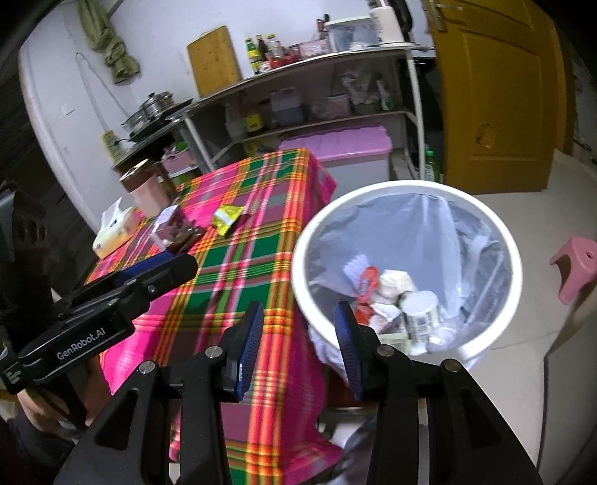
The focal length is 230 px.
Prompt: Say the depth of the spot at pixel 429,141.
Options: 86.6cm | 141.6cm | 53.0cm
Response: 86.6cm

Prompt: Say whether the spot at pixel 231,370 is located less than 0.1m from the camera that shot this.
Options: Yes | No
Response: Yes

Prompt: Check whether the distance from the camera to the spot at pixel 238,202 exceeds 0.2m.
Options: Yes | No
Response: Yes

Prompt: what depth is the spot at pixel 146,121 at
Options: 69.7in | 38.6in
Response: 38.6in

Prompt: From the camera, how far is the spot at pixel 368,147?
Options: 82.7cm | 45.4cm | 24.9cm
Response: 82.7cm

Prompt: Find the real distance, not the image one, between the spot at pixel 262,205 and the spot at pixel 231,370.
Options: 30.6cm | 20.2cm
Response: 30.6cm

